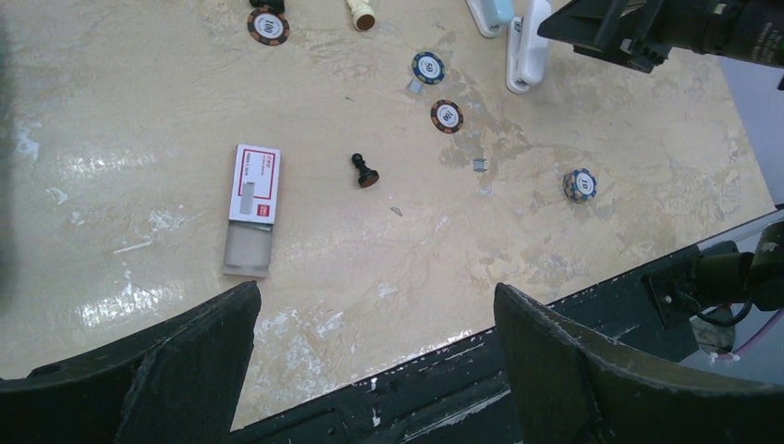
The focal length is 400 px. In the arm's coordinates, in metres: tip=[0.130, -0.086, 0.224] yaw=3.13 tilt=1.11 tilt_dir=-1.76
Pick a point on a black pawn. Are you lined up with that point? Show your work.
Black pawn: at (368, 175)
Going straight down, the gripper lands at: (300, 308)
Error right in the image ≈ 0.053 m
Error up in the image ≈ 0.125 m
Image right, in the arm's axes = (cos(yaw), sin(yaw)) = (cos(3.13), sin(3.13)) = (-1.000, 0.012)
Image up, in the arm's axes = (-sin(yaw), cos(yaw)) = (-0.012, -1.000)
Move = error right * image right + error up * image up = 0.053 * (-1.000, 0.012) + 0.125 * (-0.012, -1.000) = (-0.054, -0.124) m
Target = tip + move = (0.130, -0.086) + (-0.054, -0.124) = (0.076, -0.210) m
Distance to move = sqrt((-0.054)^2 + (-0.124)^2) = 0.135 m
Lined up (within 0.02 m)? 0.135 >= 0.02, so no
